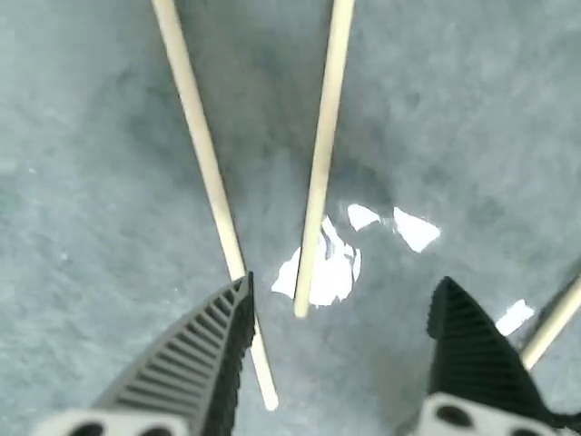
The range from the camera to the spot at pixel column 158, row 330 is 17.2 centimeters.
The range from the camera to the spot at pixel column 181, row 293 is 16.5 centimeters.
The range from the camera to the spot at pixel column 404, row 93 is 13.5 centimeters.
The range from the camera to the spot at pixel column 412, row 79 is 13.3 centimeters.
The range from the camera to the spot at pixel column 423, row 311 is 16.7 centimeters.
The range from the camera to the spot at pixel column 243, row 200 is 14.9 centimeters.
